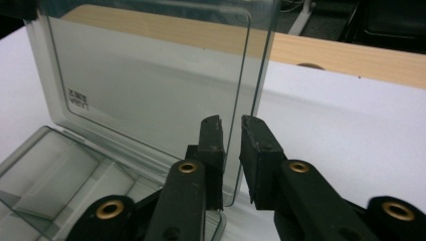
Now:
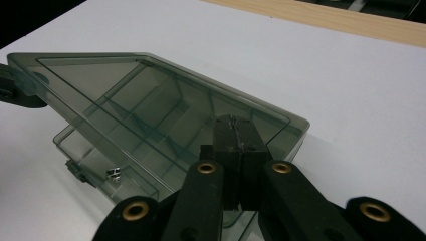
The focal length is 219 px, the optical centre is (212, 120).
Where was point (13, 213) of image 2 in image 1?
out of view
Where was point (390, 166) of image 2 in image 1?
hidden
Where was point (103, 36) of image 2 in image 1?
[15, 85]
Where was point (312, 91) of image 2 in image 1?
hidden
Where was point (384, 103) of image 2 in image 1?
[322, 146]
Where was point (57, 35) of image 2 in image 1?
out of view
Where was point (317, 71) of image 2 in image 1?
hidden
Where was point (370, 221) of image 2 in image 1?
on the gripper
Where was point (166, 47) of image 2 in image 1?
hidden
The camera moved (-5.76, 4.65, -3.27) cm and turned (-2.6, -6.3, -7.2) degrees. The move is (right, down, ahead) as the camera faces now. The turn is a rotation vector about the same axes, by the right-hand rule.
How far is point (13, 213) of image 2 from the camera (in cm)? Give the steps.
In image 1: out of view, so can't triangulate
Depth by eye ≈ 21.6 cm
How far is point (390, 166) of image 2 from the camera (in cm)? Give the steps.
In image 1: hidden, so can't triangulate
Depth by eye ≈ 18.9 cm
